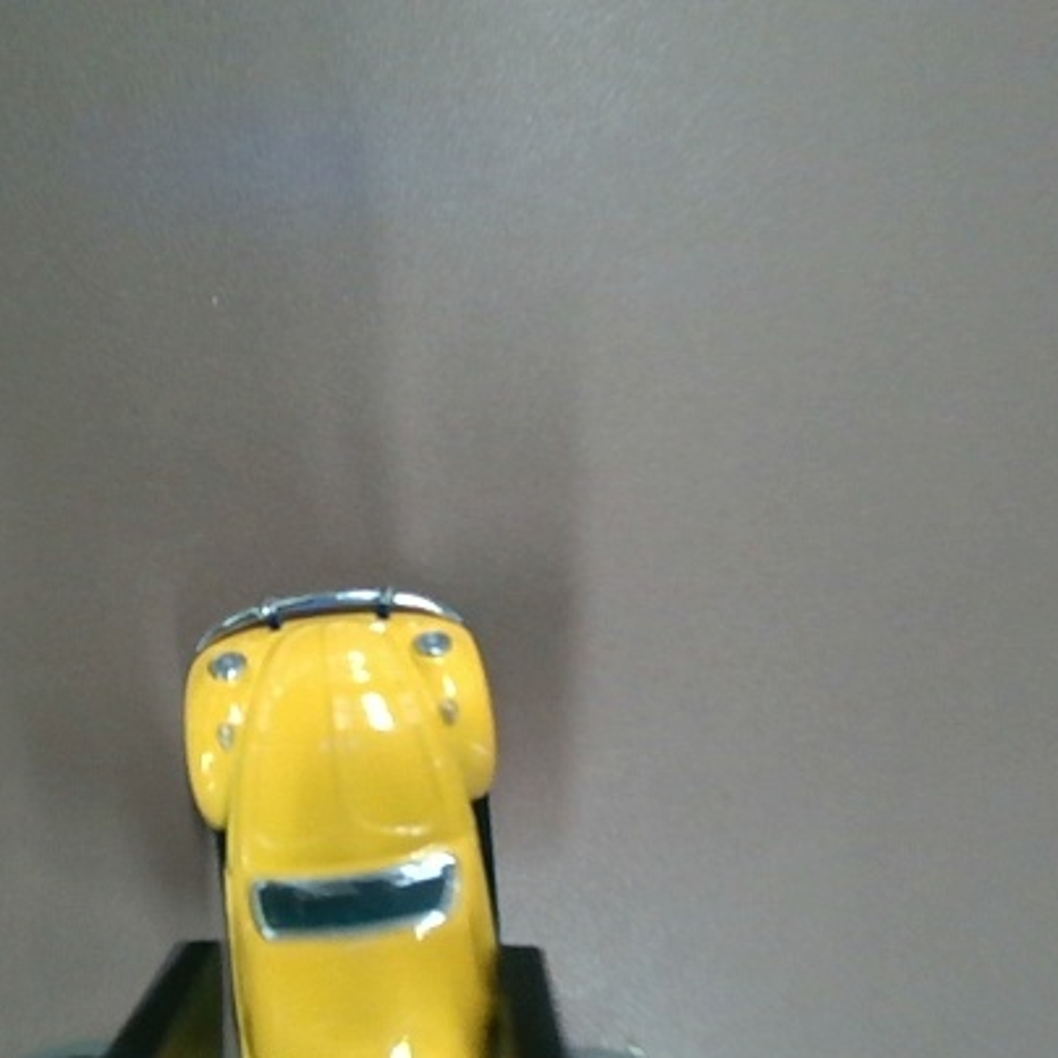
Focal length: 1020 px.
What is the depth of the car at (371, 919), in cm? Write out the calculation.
Real size ≈ 3.9 cm
Edge pixels: (225, 931), (497, 910)
Size in the image = √((497 - 225)² + (931 - 910)²) = 273 px
Distance = focal length × real size / size in the image = 1020 × 3.9 / 273 = 14.6 cm
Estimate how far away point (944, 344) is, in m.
0.16
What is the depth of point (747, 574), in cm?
16.6
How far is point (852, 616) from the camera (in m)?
0.17
